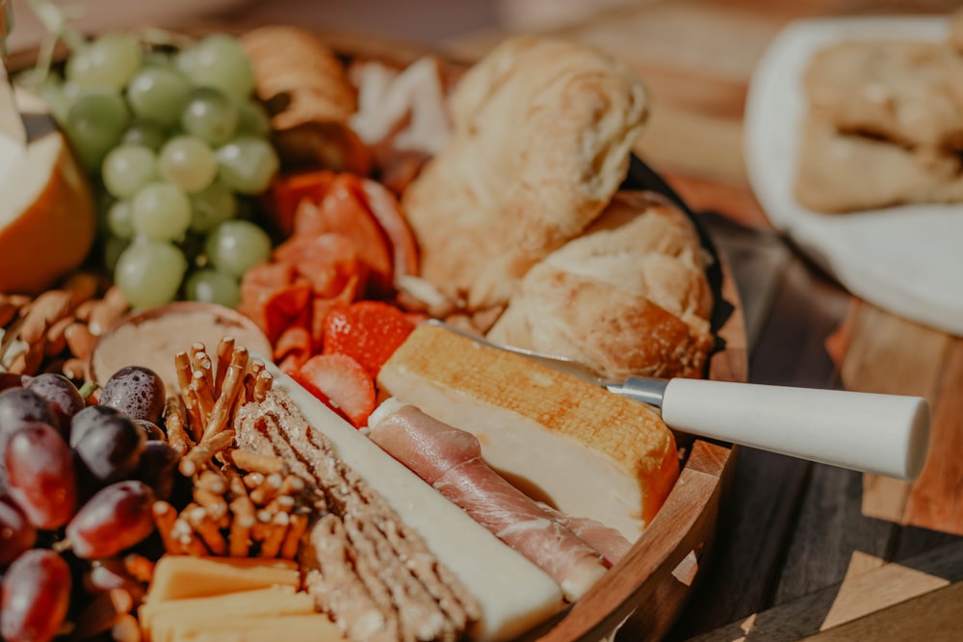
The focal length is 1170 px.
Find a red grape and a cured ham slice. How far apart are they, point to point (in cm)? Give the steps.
Red grape: at (113, 520), depth ≈ 26.6 cm
Cured ham slice: at (485, 494), depth ≈ 30.8 cm
Offset in the image plane ≈ 8.5 cm
Depth offset = 30.8 - 26.6 = 4.2 cm
Straight-line distance = sqrt(offset in the image plane^2 + depth offset^2) = sqrt(8.5^2 + 4.2^2) = 9.5 cm
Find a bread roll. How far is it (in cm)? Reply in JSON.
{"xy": [522, 164], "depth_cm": 37.1}
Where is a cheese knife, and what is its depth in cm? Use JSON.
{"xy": [775, 416], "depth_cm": 29.7}
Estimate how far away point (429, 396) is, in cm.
33.3
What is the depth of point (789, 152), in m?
0.487
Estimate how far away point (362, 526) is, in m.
0.288
